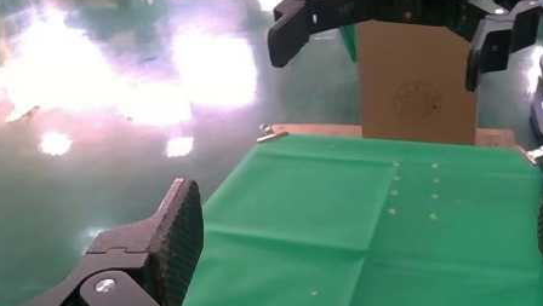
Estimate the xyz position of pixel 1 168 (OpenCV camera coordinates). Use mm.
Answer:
(-1103, 68, 2319)

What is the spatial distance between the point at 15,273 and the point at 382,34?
1361 millimetres

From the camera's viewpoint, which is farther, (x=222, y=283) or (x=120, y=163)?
(x=120, y=163)

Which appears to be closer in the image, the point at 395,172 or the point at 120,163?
the point at 395,172

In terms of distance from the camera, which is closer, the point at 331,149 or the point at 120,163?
the point at 331,149

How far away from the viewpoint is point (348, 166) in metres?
0.955

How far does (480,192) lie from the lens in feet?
2.751

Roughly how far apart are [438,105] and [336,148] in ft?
2.130

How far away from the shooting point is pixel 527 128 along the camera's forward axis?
209.5 centimetres

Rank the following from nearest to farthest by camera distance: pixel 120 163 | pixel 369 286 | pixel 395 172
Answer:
pixel 369 286 → pixel 395 172 → pixel 120 163

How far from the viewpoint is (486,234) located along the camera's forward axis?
756mm

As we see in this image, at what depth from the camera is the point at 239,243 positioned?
2.674ft

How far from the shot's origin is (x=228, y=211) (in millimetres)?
889

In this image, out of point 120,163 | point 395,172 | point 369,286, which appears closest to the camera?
point 369,286

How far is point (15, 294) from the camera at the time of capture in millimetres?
1685

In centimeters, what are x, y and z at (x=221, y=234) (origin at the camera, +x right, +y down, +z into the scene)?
(-7.6, 12.8, 83.8)

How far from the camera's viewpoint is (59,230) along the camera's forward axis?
193.1 centimetres

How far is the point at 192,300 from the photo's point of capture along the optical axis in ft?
2.392

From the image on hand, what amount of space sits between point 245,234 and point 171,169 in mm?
1399

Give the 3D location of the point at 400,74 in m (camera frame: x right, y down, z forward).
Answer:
(0.379, -0.230, 1.517)

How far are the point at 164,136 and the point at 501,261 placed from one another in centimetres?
190.8

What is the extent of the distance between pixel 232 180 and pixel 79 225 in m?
1.174

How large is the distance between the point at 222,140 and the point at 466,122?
1134 mm
